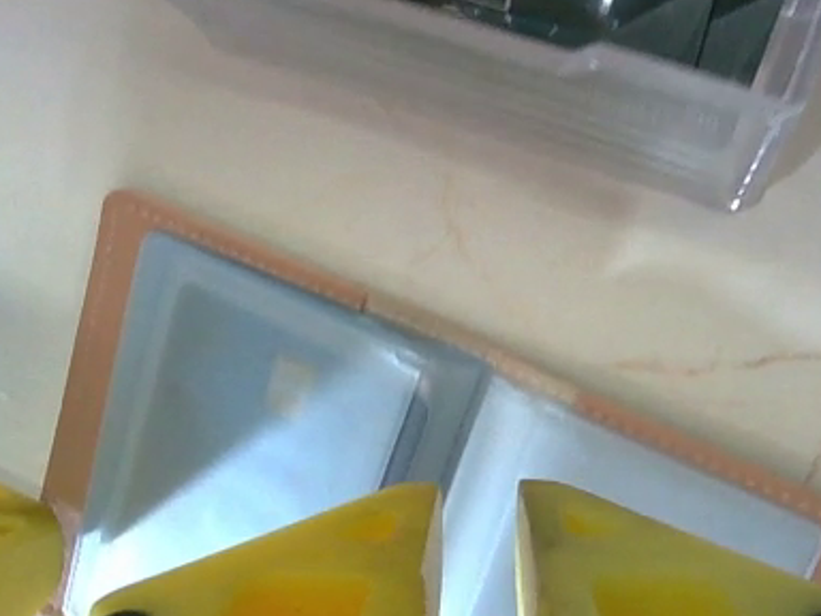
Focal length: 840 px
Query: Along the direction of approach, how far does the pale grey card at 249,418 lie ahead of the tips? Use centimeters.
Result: 5.8 centimeters.
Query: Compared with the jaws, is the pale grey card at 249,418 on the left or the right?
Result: Left.
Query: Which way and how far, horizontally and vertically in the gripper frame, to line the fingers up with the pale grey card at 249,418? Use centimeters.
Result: 4.4 centimeters to the left, then 3.3 centimeters down.
